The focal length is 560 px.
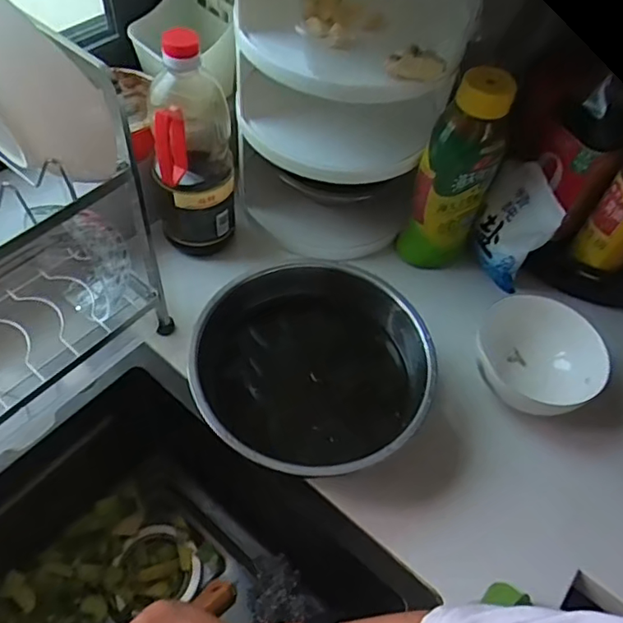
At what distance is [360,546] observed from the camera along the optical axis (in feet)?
1.681

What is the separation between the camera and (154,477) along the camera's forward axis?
0.713 meters

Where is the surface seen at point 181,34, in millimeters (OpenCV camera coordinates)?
(-118, -252, 513)

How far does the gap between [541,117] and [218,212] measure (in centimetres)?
39.7

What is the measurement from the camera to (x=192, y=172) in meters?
0.600

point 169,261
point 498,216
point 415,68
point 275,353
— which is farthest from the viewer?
point 275,353

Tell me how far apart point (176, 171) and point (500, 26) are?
0.360 metres

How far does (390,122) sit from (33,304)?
42.2 cm

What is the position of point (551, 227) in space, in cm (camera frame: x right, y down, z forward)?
(26.0, -9.2, 61.4)

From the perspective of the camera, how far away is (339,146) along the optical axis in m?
0.631

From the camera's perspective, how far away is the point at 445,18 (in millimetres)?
540

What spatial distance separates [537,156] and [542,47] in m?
0.149

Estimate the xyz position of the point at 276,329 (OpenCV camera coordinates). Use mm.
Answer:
(-53, 28, 859)

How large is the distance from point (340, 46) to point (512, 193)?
0.251 metres

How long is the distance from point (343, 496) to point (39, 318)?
1.153 feet

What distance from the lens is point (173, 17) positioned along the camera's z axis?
2.214 ft

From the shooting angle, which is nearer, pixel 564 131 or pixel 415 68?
pixel 415 68

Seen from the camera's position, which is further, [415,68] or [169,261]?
[169,261]

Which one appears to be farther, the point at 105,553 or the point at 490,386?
the point at 105,553

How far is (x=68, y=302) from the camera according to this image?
1.908 ft

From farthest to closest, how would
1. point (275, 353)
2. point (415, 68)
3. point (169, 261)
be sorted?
point (275, 353), point (169, 261), point (415, 68)

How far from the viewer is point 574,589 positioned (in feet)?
1.791

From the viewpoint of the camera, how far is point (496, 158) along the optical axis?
1.995 feet
